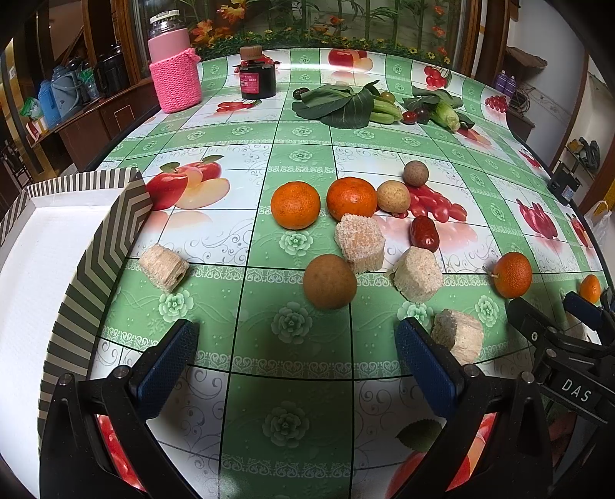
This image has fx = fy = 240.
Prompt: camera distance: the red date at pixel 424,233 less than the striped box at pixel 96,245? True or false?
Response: false

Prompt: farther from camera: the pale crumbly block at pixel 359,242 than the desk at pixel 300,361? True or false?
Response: true

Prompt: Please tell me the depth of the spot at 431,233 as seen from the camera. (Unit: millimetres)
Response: 129

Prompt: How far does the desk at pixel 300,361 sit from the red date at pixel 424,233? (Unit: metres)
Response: 0.102

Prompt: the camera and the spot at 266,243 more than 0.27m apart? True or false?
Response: false

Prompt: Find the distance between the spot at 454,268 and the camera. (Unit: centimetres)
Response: 13.1

